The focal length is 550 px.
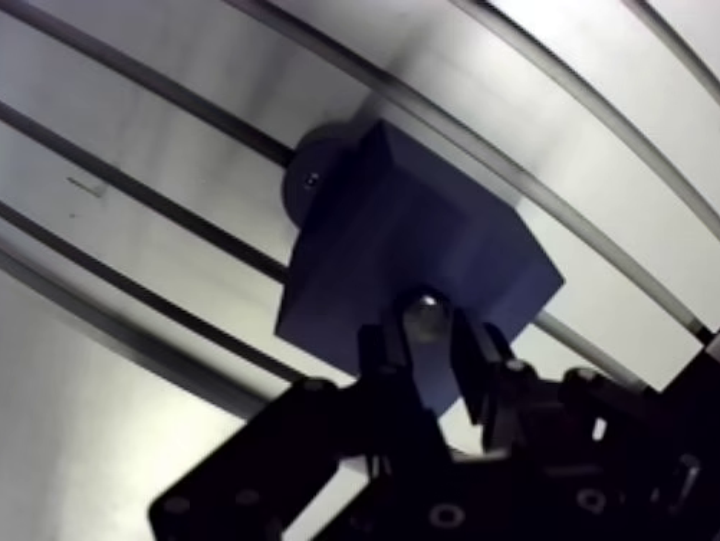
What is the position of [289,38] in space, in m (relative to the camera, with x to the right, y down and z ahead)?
(-0.028, -0.096, 0.212)

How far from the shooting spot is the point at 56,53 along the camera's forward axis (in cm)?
20.8

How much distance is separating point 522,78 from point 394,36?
0.06 metres

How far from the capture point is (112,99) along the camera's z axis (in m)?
0.22

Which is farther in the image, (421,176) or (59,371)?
(59,371)

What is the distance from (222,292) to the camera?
0.870 ft

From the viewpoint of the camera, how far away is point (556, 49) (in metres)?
0.21

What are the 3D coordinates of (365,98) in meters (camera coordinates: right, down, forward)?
(0.003, -0.072, 0.224)

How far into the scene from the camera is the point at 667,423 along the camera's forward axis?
11.1 centimetres

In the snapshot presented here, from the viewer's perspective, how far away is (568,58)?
0.21 m

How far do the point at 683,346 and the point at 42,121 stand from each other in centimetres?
36.6

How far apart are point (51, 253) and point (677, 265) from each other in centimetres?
33.2

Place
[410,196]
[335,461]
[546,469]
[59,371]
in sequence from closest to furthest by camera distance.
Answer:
[546,469], [335,461], [410,196], [59,371]

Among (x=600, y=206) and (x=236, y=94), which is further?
(x=600, y=206)

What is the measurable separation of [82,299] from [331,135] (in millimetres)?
159

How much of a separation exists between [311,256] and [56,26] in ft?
0.53

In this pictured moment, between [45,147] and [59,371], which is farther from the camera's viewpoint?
[59,371]

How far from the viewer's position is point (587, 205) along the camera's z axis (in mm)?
247

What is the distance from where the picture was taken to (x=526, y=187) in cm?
24.8

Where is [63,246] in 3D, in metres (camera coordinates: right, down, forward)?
(-0.153, -0.013, 0.257)

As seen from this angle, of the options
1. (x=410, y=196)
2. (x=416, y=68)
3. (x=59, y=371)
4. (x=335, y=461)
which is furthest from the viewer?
(x=59, y=371)

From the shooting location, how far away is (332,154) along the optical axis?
0.23 meters

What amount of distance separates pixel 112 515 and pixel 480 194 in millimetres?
320
